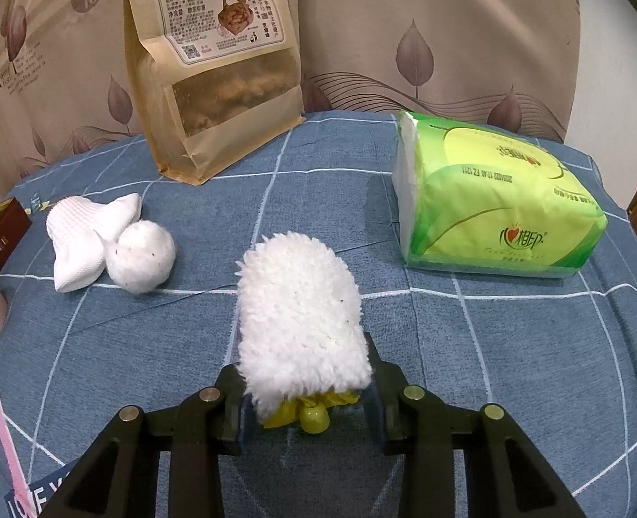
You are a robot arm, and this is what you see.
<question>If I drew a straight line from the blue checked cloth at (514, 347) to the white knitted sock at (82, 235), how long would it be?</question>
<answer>approx. 29.0 cm</answer>
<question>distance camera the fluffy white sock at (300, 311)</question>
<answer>approx. 8.9 cm</answer>
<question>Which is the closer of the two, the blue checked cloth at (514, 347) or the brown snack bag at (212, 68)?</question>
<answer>the blue checked cloth</answer>
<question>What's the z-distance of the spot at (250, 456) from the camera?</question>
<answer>approx. 9.2 cm</answer>
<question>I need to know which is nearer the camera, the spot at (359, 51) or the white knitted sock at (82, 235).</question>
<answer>the white knitted sock at (82, 235)</answer>
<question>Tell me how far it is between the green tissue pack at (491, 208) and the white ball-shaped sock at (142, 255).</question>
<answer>approx. 18.5 cm</answer>
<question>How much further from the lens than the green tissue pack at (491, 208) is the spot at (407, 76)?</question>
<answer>approx. 18.2 cm</answer>
